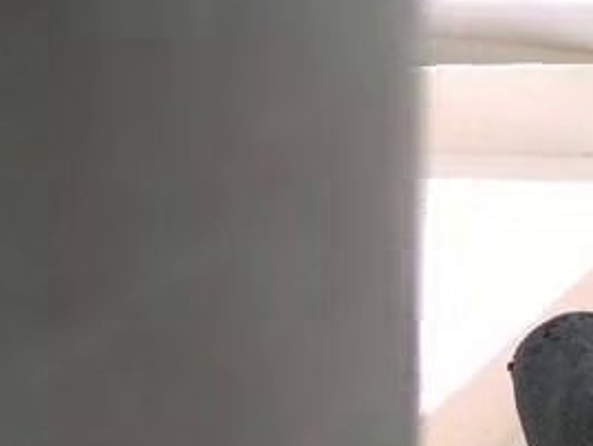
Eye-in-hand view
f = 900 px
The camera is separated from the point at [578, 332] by 9 cm.
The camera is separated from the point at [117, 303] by 5 cm.
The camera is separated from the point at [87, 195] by 5 cm.
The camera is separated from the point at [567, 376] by 9 cm.
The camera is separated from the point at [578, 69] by 32 cm.
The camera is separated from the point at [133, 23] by 5 cm.
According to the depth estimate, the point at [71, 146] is 5 cm from the camera.
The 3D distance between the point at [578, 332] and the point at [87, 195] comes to 6 cm.
